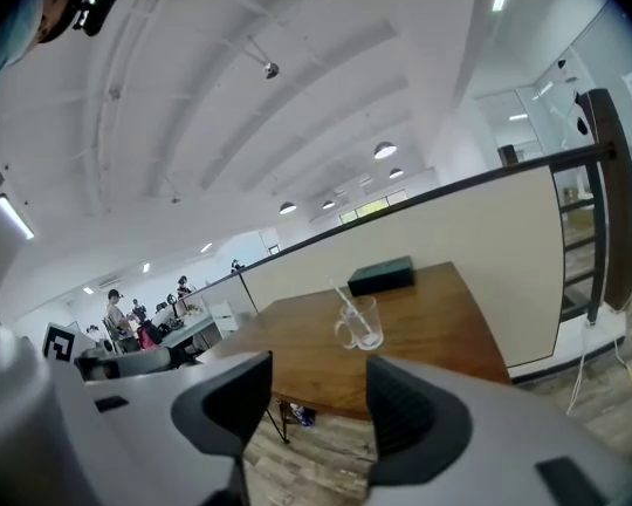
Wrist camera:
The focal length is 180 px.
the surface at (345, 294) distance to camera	0.74 m
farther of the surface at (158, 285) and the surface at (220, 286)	the surface at (158, 285)
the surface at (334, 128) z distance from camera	3.82 m
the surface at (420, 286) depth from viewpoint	0.53 m
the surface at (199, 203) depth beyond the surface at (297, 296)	3.04 m
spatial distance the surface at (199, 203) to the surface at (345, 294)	4.79 m
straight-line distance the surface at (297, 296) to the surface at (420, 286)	0.68 m
